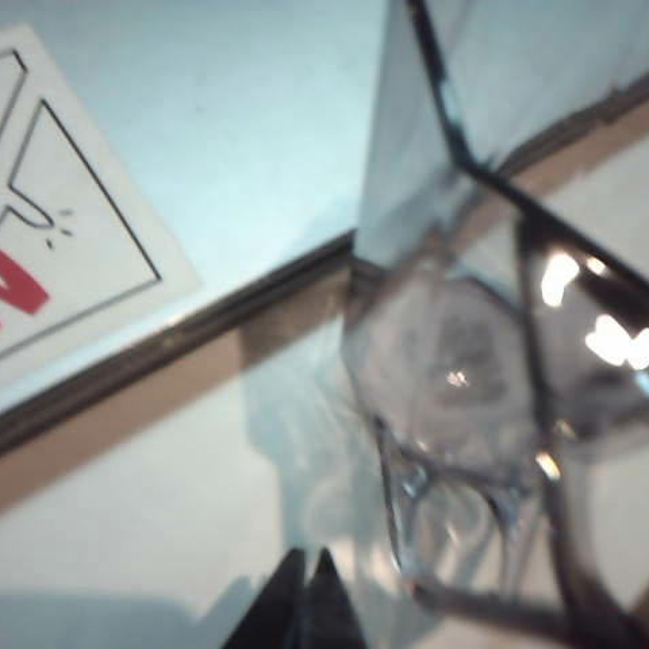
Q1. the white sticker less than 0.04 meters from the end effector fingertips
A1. nope

